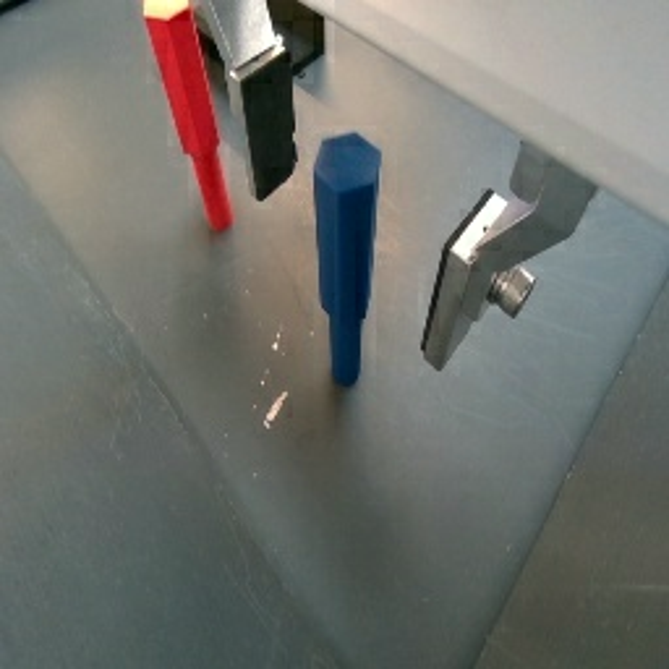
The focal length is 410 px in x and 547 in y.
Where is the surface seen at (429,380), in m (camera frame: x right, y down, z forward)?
(0.053, 0.018, 0.210)

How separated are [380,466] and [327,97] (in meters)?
0.223

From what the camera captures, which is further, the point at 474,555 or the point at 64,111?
the point at 64,111

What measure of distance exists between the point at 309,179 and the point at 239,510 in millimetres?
169

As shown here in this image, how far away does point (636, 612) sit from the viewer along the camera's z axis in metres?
0.129

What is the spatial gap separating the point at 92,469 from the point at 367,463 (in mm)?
115

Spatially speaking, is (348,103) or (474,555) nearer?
(474,555)

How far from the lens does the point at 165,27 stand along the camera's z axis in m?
0.176

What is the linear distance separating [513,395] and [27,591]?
203mm

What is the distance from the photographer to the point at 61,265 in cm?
23.0

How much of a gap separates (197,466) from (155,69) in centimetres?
28.1

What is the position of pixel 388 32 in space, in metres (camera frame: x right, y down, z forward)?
(0.012, -0.044, 0.079)

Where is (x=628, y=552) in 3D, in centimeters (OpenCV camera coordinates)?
(10.6, 5.8, 14.3)

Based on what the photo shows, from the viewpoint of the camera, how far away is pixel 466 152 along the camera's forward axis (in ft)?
0.930

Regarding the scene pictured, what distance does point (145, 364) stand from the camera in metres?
0.220

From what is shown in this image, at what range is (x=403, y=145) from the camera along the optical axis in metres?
0.289

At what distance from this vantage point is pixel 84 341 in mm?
198

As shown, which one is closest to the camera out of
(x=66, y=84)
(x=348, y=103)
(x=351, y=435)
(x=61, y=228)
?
(x=351, y=435)

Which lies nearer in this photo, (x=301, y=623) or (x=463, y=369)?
(x=301, y=623)

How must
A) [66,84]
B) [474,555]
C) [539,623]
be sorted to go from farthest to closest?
[66,84] → [474,555] → [539,623]

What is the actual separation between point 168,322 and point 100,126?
0.164 m

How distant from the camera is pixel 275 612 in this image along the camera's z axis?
0.501 feet

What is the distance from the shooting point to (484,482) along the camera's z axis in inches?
7.37
